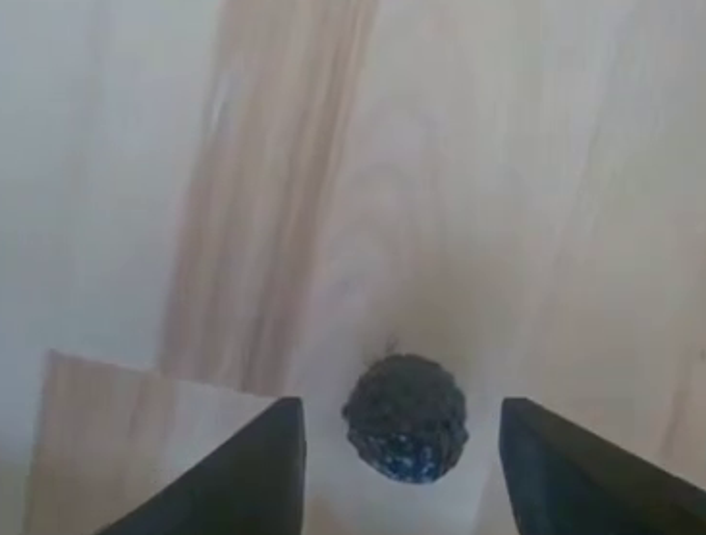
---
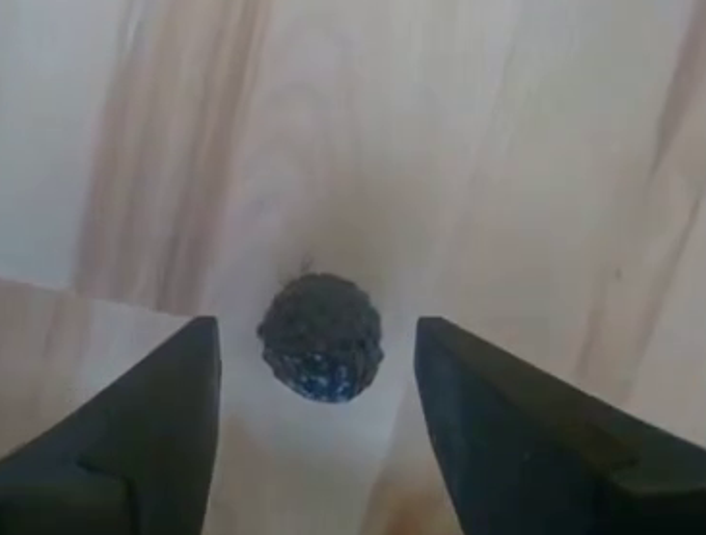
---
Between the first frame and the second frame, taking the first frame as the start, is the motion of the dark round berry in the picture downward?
no

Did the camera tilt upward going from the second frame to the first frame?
yes

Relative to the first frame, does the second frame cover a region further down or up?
down

